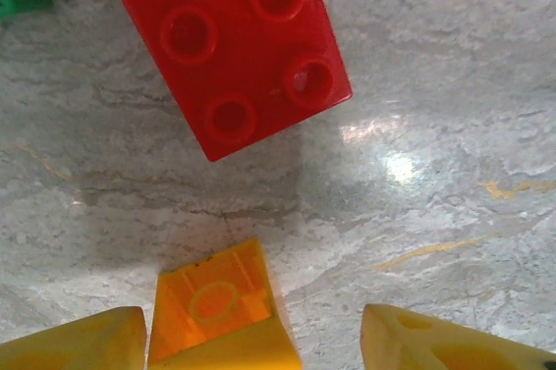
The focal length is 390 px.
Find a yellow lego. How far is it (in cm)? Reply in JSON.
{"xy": [220, 343], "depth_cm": 8.5}
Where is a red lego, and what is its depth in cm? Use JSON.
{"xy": [232, 20], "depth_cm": 6.6}
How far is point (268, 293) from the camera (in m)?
0.09
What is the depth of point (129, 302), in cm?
11.5
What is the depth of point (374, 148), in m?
0.10
